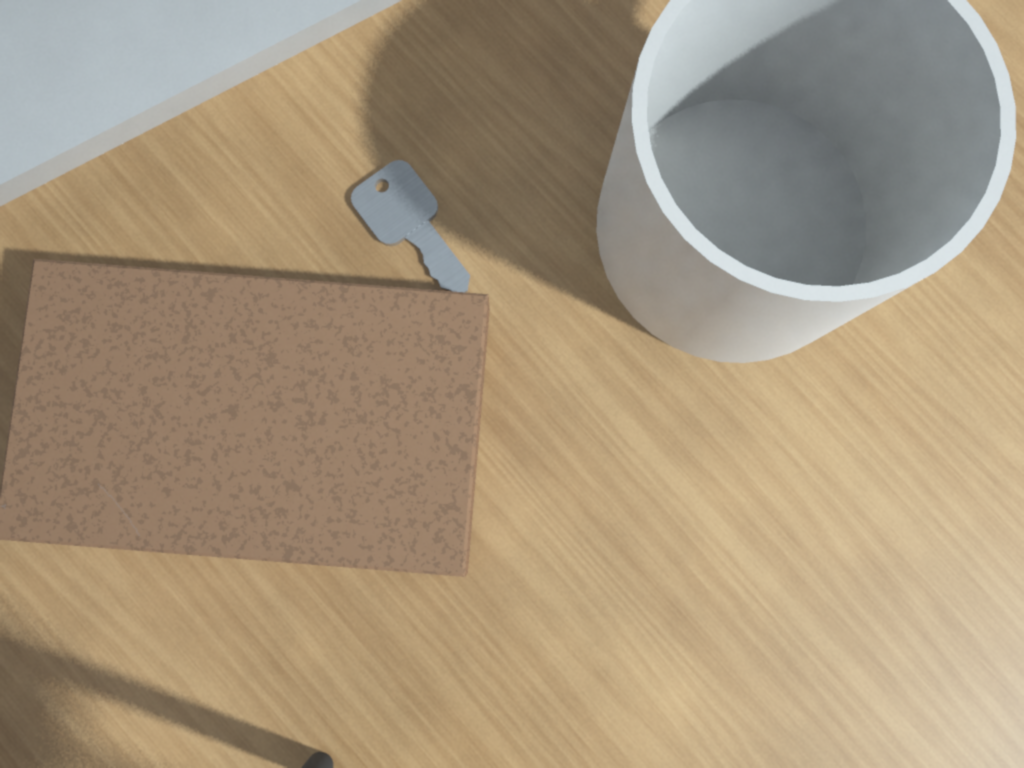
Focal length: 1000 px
Could you work out the distance between the spot at (856,143) and the box at (246,418) (centimeters)? -> around 17.5 cm
how far the key at (409,220) from the spot at (964,753)
[centimeters] -> around 20.4 cm
I'd like the distance from the camera to the spot at (964,753). [centimeters] -> around 26.1 cm
I want to know how far the spot at (305,283) is from the spot at (594,685). [centimeters] -> around 12.9 cm
Along the viewing direction, how far away is the key at (409,220) (centimeters)? -> around 27.6 cm
How far are the spot at (299,541) and the spot at (293,567) from each other (centimeters)? -> around 2.3 cm
What's the z-distance of the spot at (594,685) from the camera (centimeters)? -> around 26.3 cm
Is the spot at (299,541) more remote from the camera than the spot at (579,51)? Return a boolean. -> false
